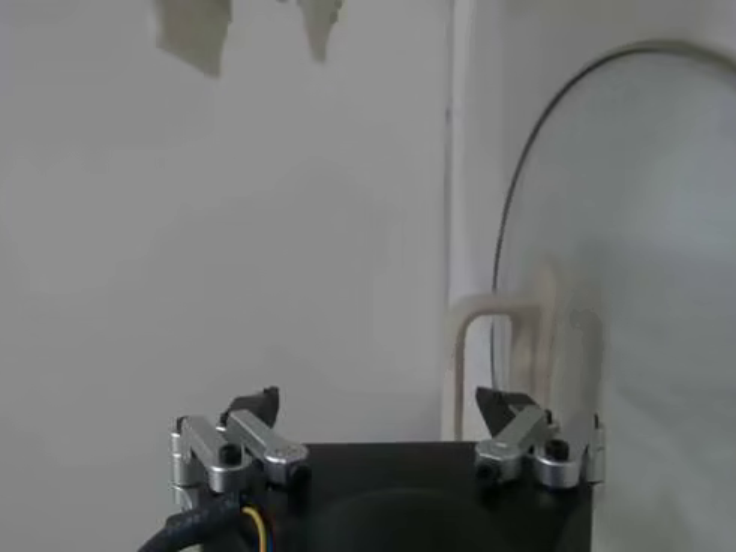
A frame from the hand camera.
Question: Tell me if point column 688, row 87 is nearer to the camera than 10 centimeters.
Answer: no

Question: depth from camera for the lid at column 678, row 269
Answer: approx. 17.6 centimeters

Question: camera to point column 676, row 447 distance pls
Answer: approx. 17.7 centimeters

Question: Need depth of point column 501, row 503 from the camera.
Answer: approx. 14.4 centimeters

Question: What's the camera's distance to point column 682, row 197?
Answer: approx. 17.3 centimeters

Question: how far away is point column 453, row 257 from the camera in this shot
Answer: approx. 52.7 centimeters

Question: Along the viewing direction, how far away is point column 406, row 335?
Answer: approx. 57.4 centimeters

